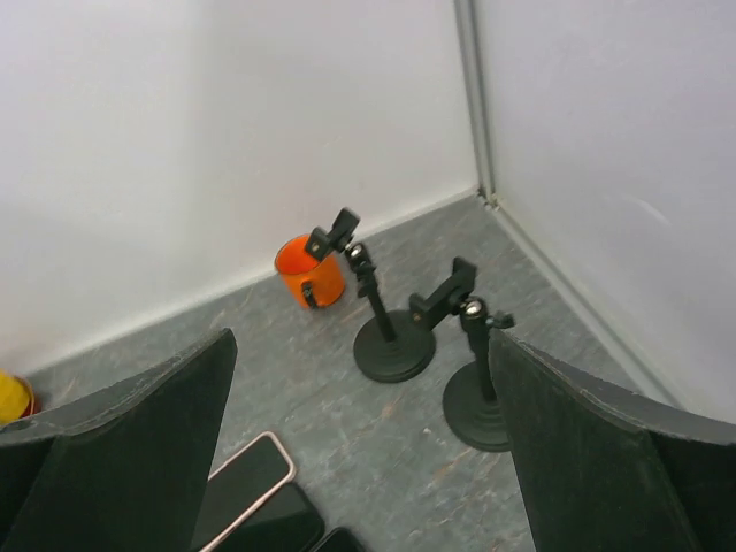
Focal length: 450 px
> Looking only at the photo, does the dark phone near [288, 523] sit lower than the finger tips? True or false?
True
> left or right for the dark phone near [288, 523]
left
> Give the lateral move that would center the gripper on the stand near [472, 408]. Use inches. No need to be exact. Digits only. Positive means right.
5
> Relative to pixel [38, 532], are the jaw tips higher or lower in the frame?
Higher
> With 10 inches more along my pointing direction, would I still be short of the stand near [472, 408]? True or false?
False
